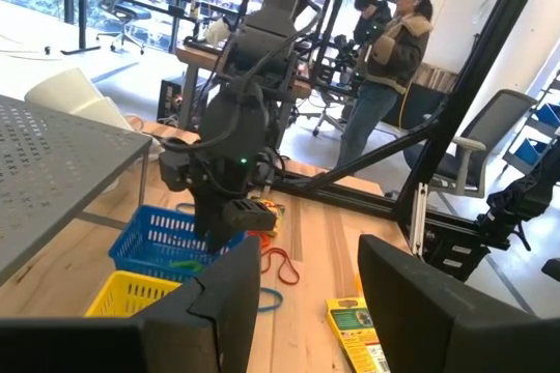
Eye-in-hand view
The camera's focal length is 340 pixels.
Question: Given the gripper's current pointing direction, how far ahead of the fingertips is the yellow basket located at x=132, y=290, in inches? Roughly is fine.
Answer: 8 in.

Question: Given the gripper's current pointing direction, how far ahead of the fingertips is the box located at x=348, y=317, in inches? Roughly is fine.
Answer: 11 in.

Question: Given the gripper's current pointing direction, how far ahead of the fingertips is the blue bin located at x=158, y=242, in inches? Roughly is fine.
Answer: 13 in.

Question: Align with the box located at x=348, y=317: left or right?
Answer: Right.

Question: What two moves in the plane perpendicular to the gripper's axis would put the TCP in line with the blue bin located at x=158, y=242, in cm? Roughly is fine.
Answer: 19 cm left, 18 cm down.

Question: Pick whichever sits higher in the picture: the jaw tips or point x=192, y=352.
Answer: The jaw tips.

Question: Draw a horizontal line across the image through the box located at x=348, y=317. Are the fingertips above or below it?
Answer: Above.

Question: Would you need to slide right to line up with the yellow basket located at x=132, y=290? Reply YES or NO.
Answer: NO.

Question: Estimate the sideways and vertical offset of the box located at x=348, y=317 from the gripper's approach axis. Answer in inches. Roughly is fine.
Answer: 3 in right, 10 in down.

